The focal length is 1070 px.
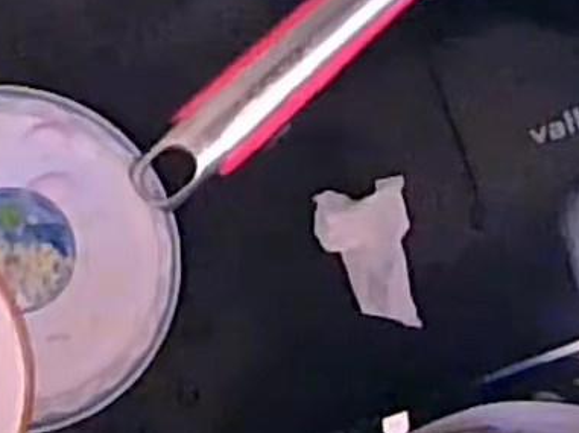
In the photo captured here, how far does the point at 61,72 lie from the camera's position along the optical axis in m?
0.907

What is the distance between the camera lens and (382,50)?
33.16 inches

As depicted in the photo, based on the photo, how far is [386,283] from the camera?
667 millimetres

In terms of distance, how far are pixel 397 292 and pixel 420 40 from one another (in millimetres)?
261

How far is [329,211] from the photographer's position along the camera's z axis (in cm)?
65.7

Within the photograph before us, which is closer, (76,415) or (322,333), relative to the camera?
(76,415)

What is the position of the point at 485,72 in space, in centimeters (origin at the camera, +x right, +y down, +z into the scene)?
(15.9, -11.7, 85.9)

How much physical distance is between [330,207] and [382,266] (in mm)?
49

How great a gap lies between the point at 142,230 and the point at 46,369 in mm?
106

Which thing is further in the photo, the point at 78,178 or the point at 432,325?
the point at 432,325

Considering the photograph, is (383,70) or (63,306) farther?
(383,70)

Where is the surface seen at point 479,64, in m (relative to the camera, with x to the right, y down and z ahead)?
(0.154, -0.123, 0.857)

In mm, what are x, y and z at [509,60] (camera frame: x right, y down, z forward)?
(179, -127, 858)

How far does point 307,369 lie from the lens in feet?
2.697

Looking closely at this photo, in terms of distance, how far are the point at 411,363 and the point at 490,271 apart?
11.0 cm

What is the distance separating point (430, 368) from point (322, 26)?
0.438 metres

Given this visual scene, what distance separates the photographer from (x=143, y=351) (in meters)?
0.662

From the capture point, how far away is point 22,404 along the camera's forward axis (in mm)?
400

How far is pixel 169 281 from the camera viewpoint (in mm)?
659

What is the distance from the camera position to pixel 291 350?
2.686 feet

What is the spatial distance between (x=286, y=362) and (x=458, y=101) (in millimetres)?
252
